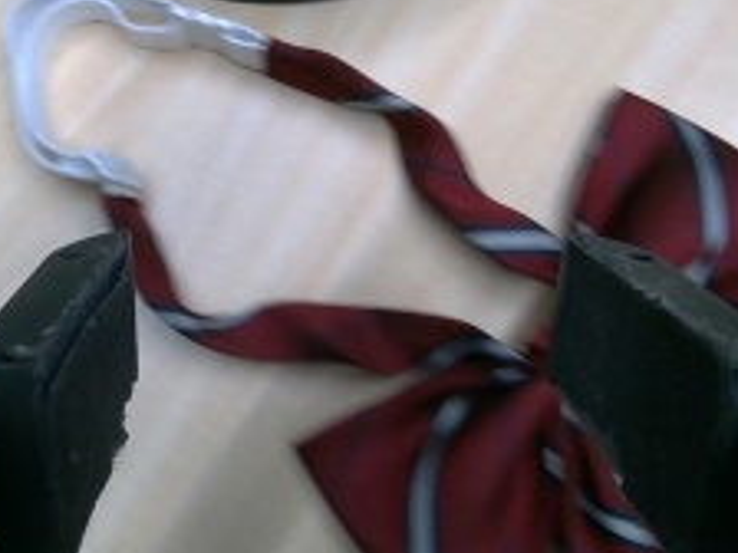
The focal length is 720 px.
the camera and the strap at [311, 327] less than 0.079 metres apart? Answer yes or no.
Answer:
No.
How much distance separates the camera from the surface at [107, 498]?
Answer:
Approx. 0.160 metres.
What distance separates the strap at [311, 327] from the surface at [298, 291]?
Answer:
Approx. 0.013 metres.
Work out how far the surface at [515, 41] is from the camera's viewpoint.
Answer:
Approx. 0.192 metres.
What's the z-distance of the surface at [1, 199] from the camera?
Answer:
Approx. 0.174 metres.
